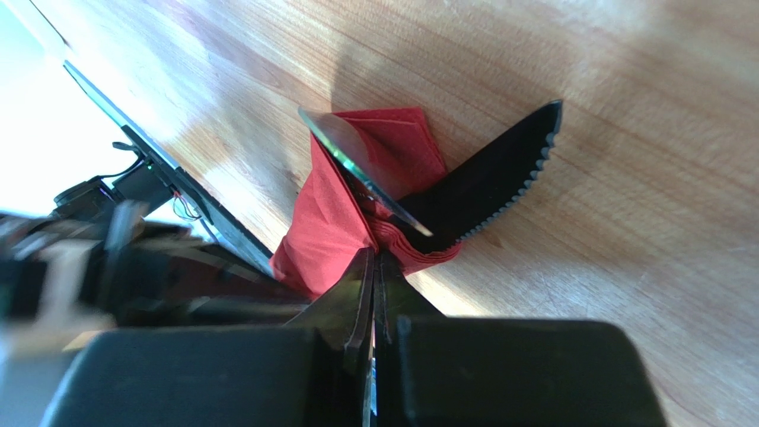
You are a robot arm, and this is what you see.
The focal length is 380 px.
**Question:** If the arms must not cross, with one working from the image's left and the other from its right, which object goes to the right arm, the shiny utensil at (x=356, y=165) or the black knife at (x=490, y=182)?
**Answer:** the black knife

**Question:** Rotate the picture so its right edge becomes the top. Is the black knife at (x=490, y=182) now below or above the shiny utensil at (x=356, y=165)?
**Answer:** above

